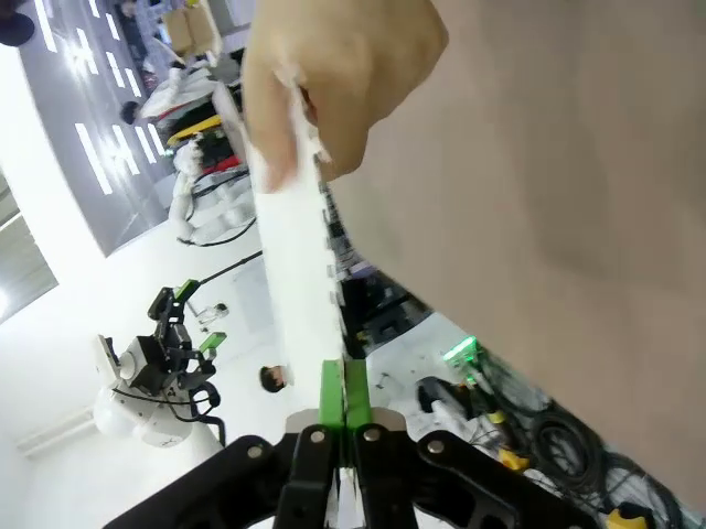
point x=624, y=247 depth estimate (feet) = 0.8
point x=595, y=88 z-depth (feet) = 0.6
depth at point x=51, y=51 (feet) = 8.9
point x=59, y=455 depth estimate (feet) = 8.6
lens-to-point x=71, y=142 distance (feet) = 9.7
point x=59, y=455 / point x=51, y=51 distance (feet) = 12.7
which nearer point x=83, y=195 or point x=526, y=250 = point x=526, y=250
